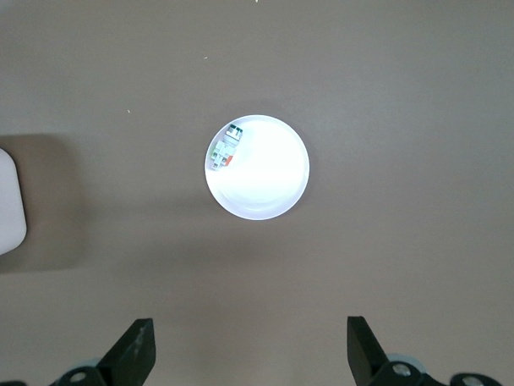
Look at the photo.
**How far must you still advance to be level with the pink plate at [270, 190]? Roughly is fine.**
44cm.

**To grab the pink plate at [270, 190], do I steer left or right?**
I'm going with right.

